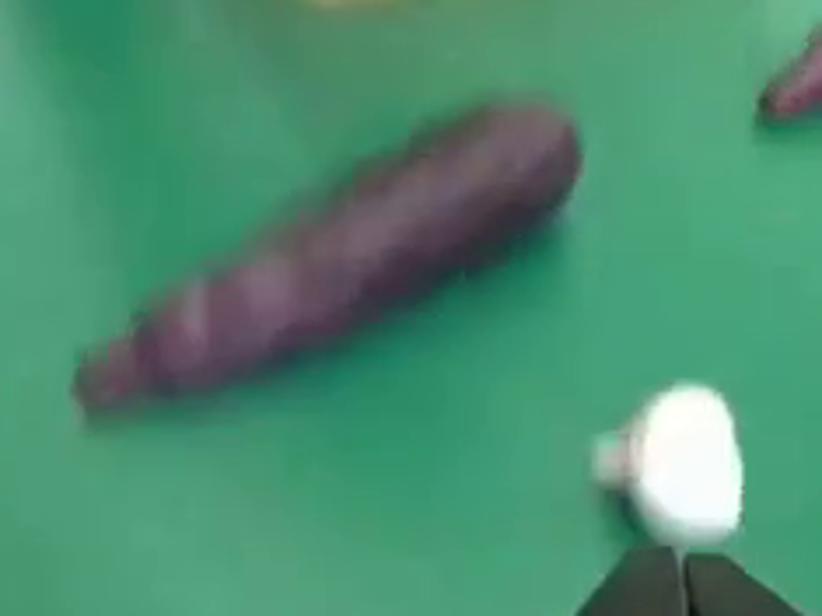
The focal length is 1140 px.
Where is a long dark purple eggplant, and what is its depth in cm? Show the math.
Pixel: (431, 204)
Edges: (77, 394), (576, 133)
Size in pixels = √((576 - 77)² + (394 - 133)²) = 563 px
True size ≈ 16.0 cm
Distance = focal length × true size / size in pixels = 1140 × 16.0 / 563 = 32.4 cm
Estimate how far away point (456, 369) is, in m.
0.328
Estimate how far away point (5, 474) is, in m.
0.291
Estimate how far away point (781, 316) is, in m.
0.354
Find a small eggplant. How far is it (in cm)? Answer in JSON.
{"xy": [813, 82], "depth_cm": 40.9}
